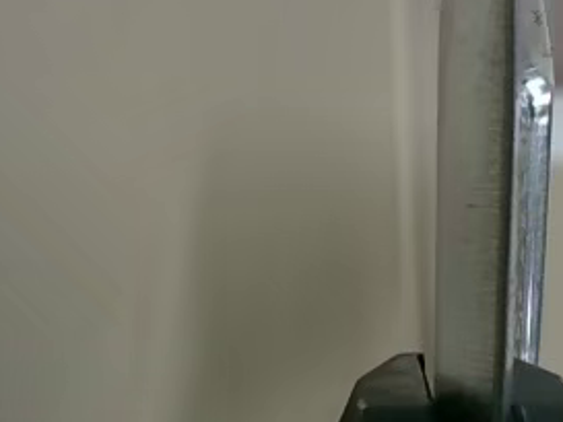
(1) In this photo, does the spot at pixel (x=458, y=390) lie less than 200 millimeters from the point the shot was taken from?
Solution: yes
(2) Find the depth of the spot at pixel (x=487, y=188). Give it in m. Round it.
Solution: about 0.07 meters
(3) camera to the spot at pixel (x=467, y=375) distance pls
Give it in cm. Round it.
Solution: about 7 centimeters
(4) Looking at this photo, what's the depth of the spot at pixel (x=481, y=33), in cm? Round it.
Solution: about 7 centimeters
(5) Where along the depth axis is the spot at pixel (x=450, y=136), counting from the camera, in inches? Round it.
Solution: about 3 inches
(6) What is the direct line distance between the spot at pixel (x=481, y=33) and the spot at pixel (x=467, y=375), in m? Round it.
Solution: about 0.03 meters
